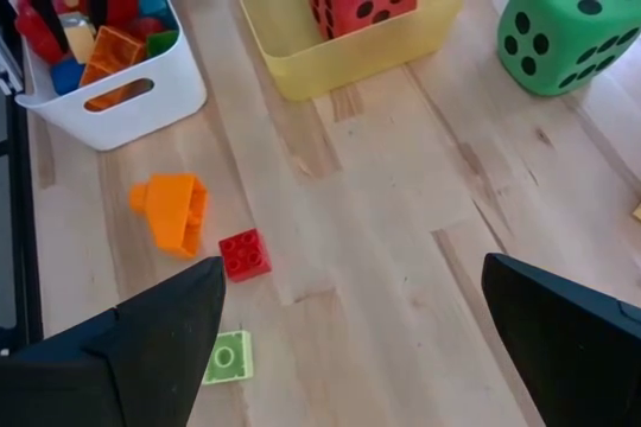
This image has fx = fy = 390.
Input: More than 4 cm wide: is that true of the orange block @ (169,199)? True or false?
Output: True
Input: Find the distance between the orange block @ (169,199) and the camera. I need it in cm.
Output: 30.4 cm
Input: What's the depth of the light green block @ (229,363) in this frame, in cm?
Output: 26.5 cm
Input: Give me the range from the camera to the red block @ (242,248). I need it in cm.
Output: 29.8 cm
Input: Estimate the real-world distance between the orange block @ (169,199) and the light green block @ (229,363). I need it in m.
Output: 0.133 m
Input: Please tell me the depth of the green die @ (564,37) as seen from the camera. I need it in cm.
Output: 28.7 cm
